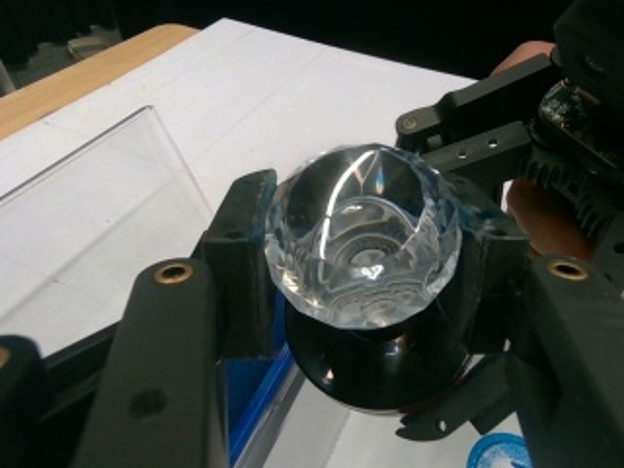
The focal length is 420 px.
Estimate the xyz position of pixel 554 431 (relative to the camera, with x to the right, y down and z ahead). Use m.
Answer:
(0.037, 0.030, 0.063)

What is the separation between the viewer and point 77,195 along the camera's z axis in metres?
0.201

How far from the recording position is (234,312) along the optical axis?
8.5 cm

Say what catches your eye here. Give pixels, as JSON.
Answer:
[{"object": "clear faceted crystal knob", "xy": [363, 238]}]

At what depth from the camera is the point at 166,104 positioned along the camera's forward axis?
0.401 m

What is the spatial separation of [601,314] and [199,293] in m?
0.065

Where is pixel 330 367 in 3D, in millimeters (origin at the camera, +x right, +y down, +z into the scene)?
(4, 31, 99)

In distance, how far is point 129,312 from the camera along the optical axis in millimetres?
69

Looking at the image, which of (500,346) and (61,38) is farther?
(61,38)

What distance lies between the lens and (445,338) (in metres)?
0.097

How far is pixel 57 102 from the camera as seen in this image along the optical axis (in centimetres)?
42.1

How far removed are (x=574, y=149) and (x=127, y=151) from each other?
198 mm

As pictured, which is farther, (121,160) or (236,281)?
(121,160)

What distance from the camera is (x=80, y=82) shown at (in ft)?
1.486

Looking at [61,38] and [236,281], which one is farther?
[61,38]

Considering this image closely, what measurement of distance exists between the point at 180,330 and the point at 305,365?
0.043 metres

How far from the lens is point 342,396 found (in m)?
0.096

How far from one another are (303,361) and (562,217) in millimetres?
110
